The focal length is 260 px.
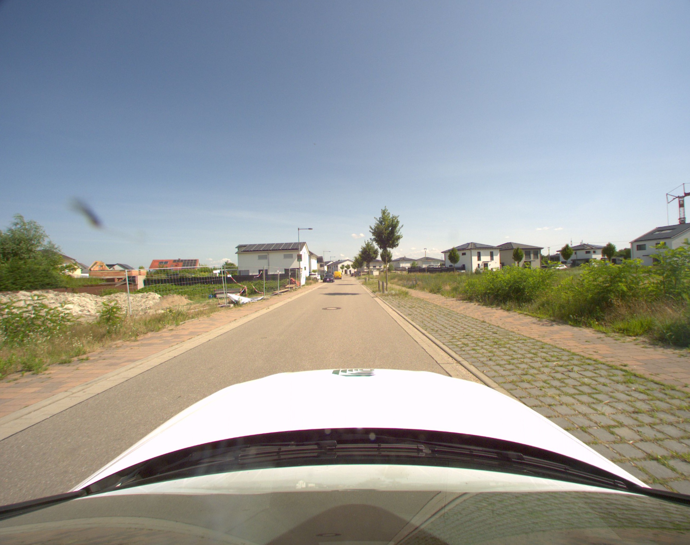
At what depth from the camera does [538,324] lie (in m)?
6.39

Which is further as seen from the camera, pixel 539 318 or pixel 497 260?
pixel 497 260

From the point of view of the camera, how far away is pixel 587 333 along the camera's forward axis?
5.34 m

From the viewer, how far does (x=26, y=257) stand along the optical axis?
98.2 ft

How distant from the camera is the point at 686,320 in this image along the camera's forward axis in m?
4.35

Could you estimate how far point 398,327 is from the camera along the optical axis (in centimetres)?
712

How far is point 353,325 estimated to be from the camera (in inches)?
298

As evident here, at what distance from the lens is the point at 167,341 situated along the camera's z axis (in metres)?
5.96

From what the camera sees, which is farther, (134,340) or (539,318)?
(539,318)

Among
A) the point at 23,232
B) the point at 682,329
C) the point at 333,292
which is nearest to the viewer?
the point at 682,329

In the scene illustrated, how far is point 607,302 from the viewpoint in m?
6.08

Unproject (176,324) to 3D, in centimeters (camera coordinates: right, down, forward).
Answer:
(-533, 162, 793)

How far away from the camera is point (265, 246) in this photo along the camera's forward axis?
4703 centimetres

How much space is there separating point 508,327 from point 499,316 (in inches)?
53.6

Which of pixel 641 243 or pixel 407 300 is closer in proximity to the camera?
pixel 407 300

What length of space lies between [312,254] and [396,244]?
4234 cm

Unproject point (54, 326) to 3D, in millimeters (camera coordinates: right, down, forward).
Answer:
(-6888, 1283, 6015)

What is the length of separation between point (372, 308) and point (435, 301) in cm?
304

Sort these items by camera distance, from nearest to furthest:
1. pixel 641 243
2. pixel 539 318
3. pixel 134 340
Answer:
1. pixel 134 340
2. pixel 539 318
3. pixel 641 243

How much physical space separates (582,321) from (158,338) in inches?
395

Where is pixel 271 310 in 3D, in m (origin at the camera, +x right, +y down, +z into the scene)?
(-3.27, 1.64, 10.84)

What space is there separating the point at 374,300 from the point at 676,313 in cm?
1033

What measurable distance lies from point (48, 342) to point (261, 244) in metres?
45.4
